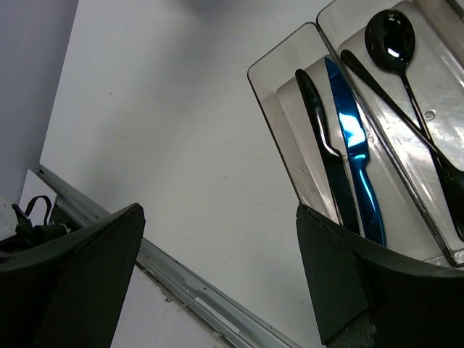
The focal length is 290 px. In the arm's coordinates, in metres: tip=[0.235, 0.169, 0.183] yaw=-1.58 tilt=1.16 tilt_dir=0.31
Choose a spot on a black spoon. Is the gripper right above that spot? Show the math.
Black spoon: pixel (450, 170)
Going straight down, the gripper lands at: (324, 219)
Error right in the picture ~ 0.106 m
Error up in the picture ~ 0.038 m
Picture right, in the arm's axes = (cos(yaw), sin(yaw)) = (cos(-1.58), sin(-1.58)) = (-0.009, -1.000)
Picture up, in the arm's axes = (-sin(yaw), cos(yaw)) = (1.000, -0.009)
Move = error right * picture right + error up * picture up = 0.106 * (-0.009, -1.000) + 0.038 * (1.000, -0.009) = (0.037, -0.106) m
Target = tip + move = (0.235, 0.169) + (0.037, -0.106) = (0.272, 0.063) m
Length of the move = sqrt(0.037**2 + (-0.106)**2) = 0.112 m
Lined up (within 0.02 m)? 0.112 >= 0.02, so no
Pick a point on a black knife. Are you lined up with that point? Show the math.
Black knife: pixel (332, 159)
Going straight down, the gripper lands at: (324, 219)
Error right in the picture ~ 0.011 m
Error up in the picture ~ 0.059 m
Picture right, in the arm's axes = (cos(yaw), sin(yaw)) = (cos(-1.58), sin(-1.58)) = (-0.009, -1.000)
Picture up, in the arm's axes = (-sin(yaw), cos(yaw)) = (1.000, -0.009)
Move = error right * picture right + error up * picture up = 0.011 * (-0.009, -1.000) + 0.059 * (1.000, -0.009) = (0.059, -0.012) m
Target = tip + move = (0.235, 0.169) + (0.059, -0.012) = (0.294, 0.157) m
Length of the move = sqrt(0.059**2 + (-0.012)**2) = 0.060 m
Lined up (within 0.02 m)? 0.060 >= 0.02, so no
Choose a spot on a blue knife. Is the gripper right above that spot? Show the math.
Blue knife: pixel (355, 138)
Going straight down, the gripper lands at: (324, 219)
Error right in the picture ~ 0.035 m
Error up in the picture ~ 0.077 m
Picture right, in the arm's axes = (cos(yaw), sin(yaw)) = (cos(-1.58), sin(-1.58)) = (-0.009, -1.000)
Picture up, in the arm's axes = (-sin(yaw), cos(yaw)) = (1.000, -0.009)
Move = error right * picture right + error up * picture up = 0.035 * (-0.009, -1.000) + 0.077 * (1.000, -0.009) = (0.077, -0.036) m
Target = tip + move = (0.235, 0.169) + (0.077, -0.036) = (0.312, 0.133) m
Length of the move = sqrt(0.077**2 + (-0.036)**2) = 0.085 m
Lined up (within 0.02 m)? 0.085 >= 0.02, so no
